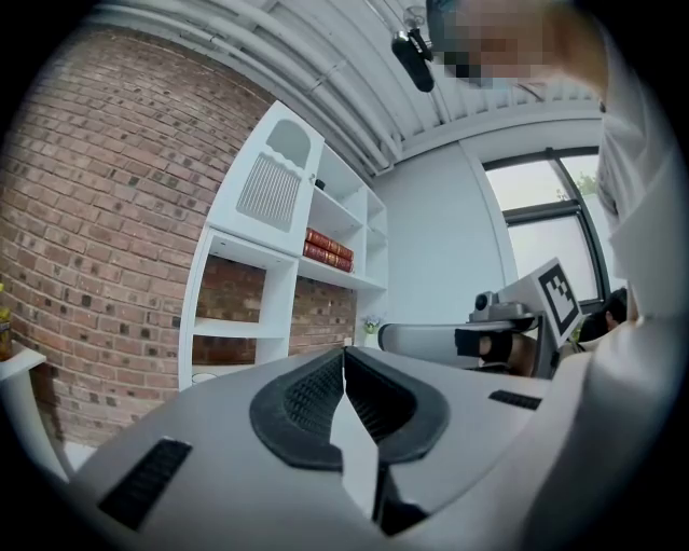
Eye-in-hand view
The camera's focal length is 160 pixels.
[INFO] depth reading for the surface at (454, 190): 1.097 m
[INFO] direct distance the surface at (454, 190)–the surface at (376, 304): 1.132 m
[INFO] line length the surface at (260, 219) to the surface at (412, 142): 1.815 m
